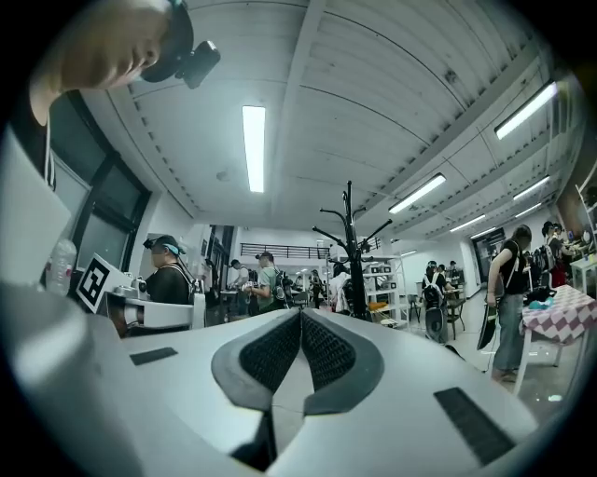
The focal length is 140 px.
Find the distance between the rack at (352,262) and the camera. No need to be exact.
roughly 64 centimeters
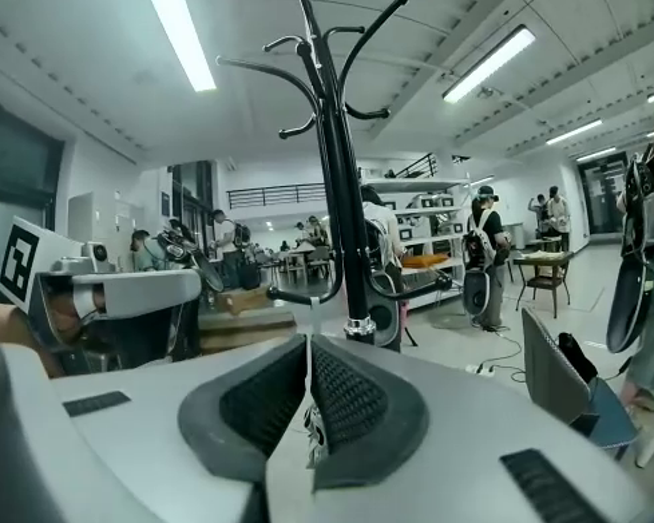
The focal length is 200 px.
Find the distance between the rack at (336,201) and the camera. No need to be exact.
roughly 31 centimeters
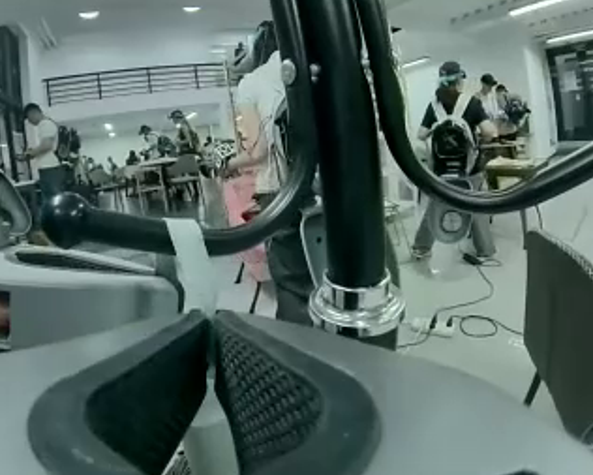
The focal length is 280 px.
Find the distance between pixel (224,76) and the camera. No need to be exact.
roughly 329 centimeters
